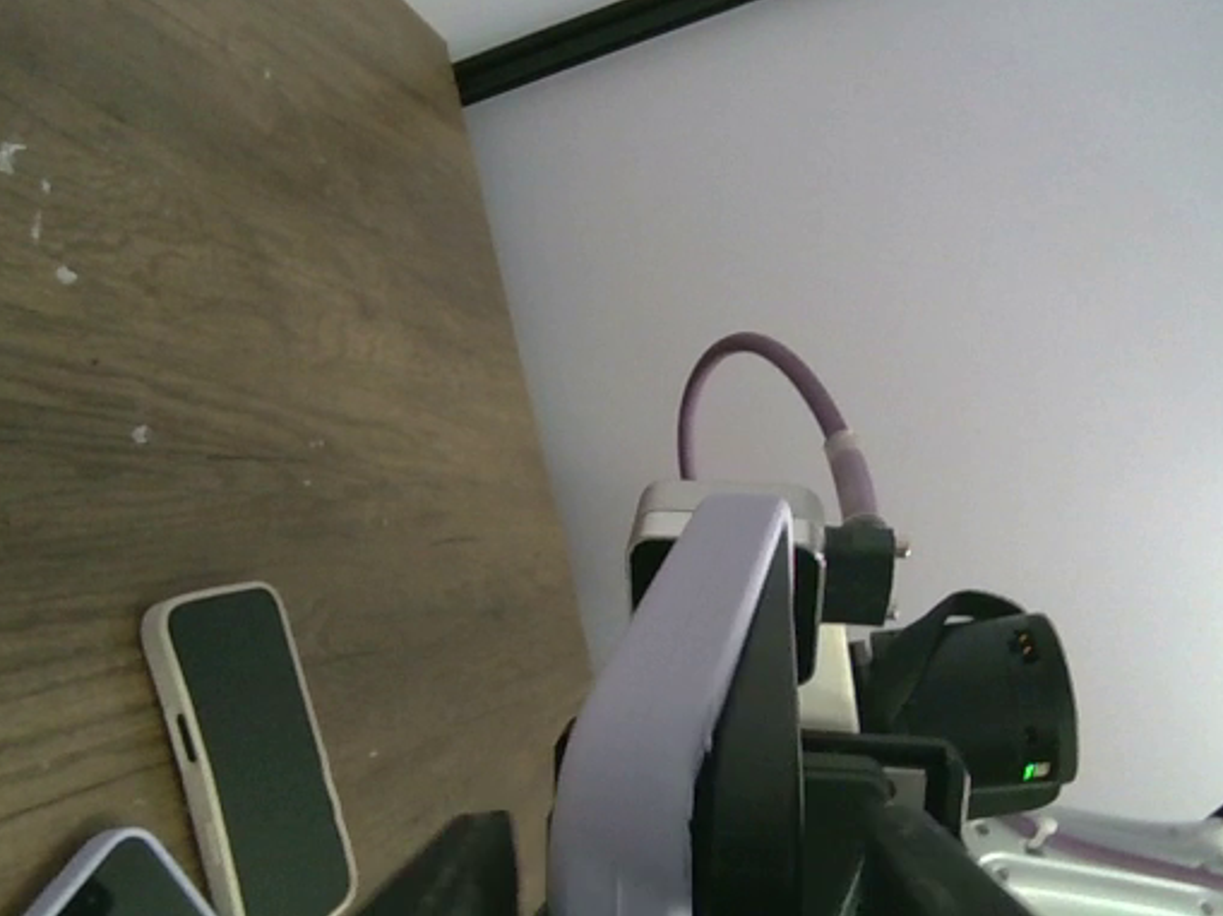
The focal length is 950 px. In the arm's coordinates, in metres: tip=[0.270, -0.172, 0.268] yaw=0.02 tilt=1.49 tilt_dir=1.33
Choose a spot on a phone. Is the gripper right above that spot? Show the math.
Phone: pixel (222, 655)
Spot straight below the gripper: left of the picture
Error right in the picture: about 0.131 m
Error up in the picture: about 0.207 m
Picture right, in the arm's axes = (cos(yaw), sin(yaw)) = (cos(0.02), sin(0.02)) = (1.000, 0.020)
Picture up, in the arm's axes = (-sin(yaw), cos(yaw)) = (-0.020, 1.000)
Move = error right * picture right + error up * picture up = 0.131 * (1.000, 0.020) + 0.207 * (-0.020, 1.000) = (0.127, 0.210) m
Target = tip + move = (0.270, -0.172) + (0.127, 0.210) = (0.397, 0.038) m
Distance to move = sqrt(0.127^2 + 0.210^2) = 0.245 m
Lined up (within 0.02 m)? 0.245 >= 0.02, so no
